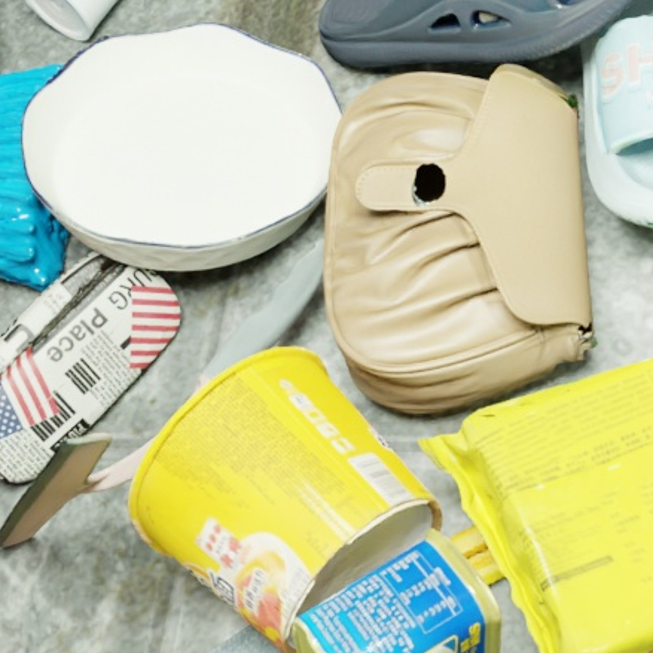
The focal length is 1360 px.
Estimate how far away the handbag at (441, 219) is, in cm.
77.0
